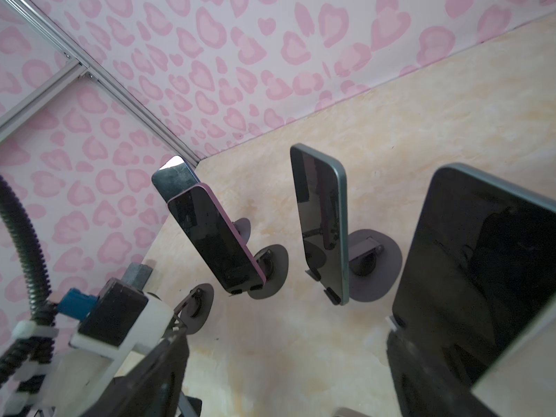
The direct distance between the surface at (34, 137) and the surface at (75, 136) works out to 8 centimetres.
The direct distance between the surface at (220, 45) and the surface at (289, 122) works out to 23 centimetres.
The direct distance between the surface at (382, 282) and the surface at (30, 353) works out to 28 centimetres.
From the look of it, the surface at (382, 282) is 25 centimetres from the camera.
The nearer to the camera, of the surface at (30, 353) and the surface at (179, 86), is the surface at (30, 353).
